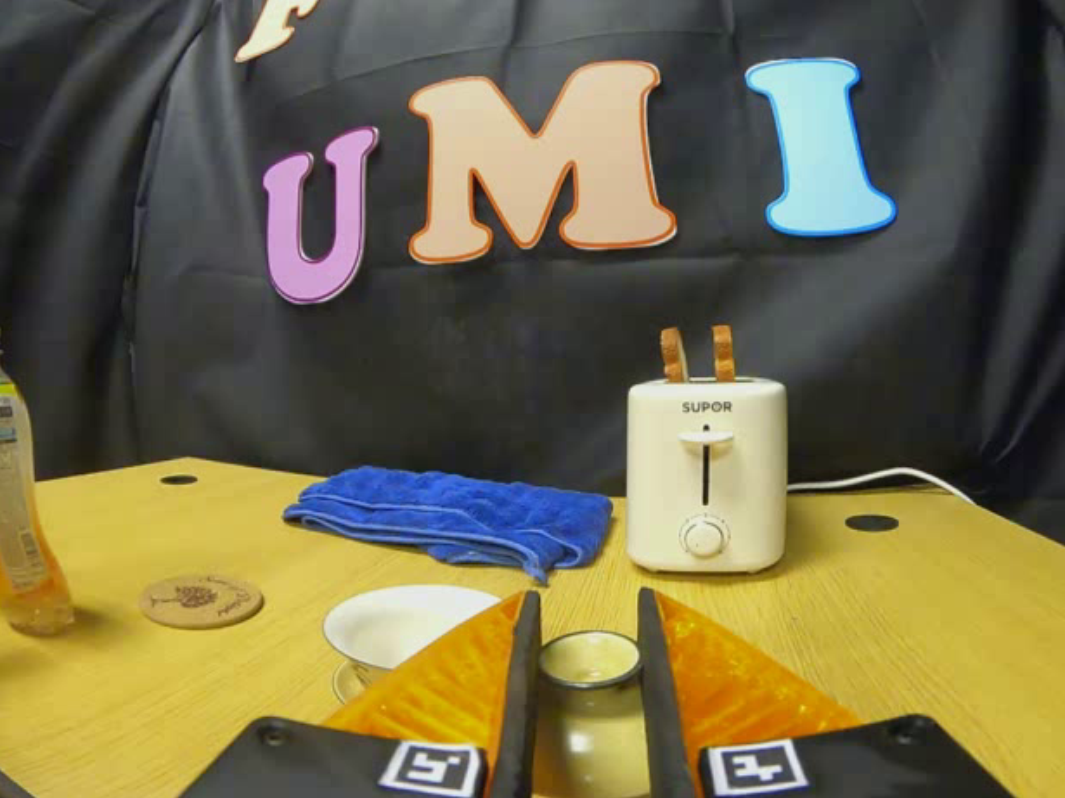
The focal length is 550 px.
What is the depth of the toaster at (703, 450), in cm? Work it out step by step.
Real size ≈ 12.3 cm
Edges: (627, 449), (786, 452)
Size in pixels = √((786 − 627)² + (452 − 449)²) = 159 px
Depth = focal length × real size / size in pixels = 550 × 12.3 / 159 = 42.5 cm
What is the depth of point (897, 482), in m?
0.612
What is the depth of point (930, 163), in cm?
59.3
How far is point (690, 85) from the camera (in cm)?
68.6
